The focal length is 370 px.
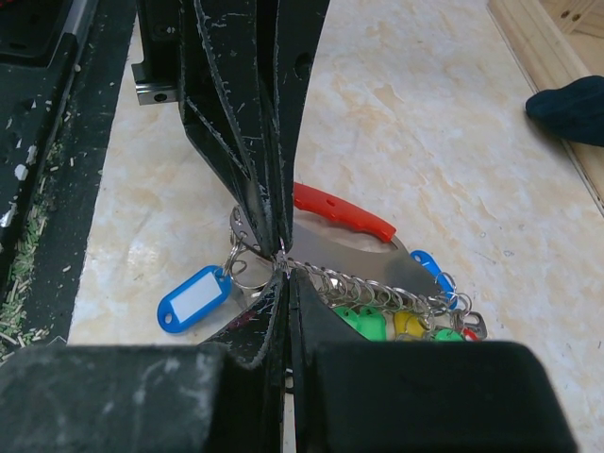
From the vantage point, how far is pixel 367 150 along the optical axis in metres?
0.32

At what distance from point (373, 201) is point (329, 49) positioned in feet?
0.64

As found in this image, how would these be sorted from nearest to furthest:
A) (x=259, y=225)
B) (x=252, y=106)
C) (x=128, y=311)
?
(x=252, y=106) < (x=259, y=225) < (x=128, y=311)

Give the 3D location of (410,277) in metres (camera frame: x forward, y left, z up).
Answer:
(0.235, -0.069, -0.031)

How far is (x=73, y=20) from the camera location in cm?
31.0

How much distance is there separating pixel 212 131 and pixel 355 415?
0.15 metres

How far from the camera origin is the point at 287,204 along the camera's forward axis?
159mm

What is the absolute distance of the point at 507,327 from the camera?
0.867 feet

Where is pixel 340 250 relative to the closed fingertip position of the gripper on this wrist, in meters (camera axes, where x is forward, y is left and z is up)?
(0.082, -0.028, 0.007)

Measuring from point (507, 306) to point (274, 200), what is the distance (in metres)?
0.21

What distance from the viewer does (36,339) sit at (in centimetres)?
19.9

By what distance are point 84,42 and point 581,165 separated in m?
0.50

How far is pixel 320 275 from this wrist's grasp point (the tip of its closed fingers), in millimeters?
46

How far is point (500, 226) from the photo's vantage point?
316mm

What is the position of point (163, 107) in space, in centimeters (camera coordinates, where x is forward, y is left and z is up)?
(28.8, 10.8, 9.6)

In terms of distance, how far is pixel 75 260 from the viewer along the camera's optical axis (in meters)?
0.23

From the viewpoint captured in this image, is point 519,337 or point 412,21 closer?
point 519,337

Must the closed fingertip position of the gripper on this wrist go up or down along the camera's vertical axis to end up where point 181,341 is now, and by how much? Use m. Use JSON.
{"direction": "down", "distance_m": 0.042}

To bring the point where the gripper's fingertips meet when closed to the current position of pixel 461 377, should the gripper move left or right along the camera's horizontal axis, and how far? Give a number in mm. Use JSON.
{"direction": "right", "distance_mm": 18}

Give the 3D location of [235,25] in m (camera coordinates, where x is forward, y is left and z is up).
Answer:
(0.118, 0.021, 0.066)

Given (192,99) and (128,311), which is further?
(128,311)

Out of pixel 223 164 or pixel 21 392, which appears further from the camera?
pixel 223 164

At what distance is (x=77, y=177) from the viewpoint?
25.6cm

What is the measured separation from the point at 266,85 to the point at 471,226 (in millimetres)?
235

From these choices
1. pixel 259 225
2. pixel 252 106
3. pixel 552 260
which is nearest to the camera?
pixel 252 106

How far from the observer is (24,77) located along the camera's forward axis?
26.5 centimetres

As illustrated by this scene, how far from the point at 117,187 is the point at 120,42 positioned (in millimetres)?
178
